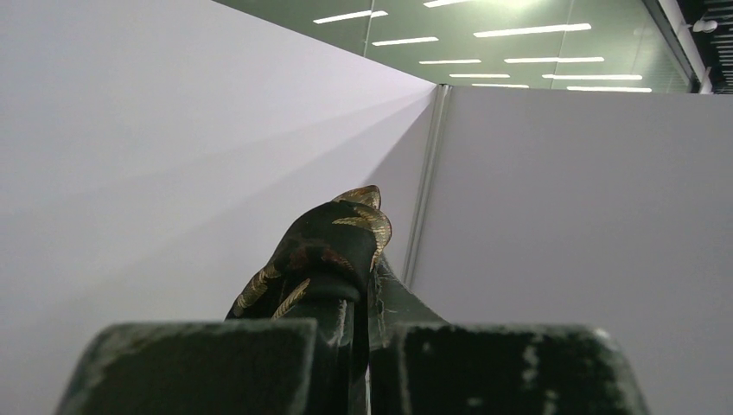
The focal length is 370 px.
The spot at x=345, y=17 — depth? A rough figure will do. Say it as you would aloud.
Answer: One hundred forty-three centimetres.
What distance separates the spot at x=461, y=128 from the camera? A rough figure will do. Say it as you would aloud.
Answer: One hundred three centimetres.
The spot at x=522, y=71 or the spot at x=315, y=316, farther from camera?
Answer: The spot at x=522, y=71.
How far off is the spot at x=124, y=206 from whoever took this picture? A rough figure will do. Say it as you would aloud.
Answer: Fifty-seven centimetres.
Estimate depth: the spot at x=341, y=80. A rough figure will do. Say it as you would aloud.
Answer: Seventy-seven centimetres.
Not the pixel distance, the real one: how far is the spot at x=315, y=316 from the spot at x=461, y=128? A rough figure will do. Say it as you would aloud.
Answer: One hundred two centimetres.
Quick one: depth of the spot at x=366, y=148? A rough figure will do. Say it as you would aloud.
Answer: Eighty-eight centimetres.
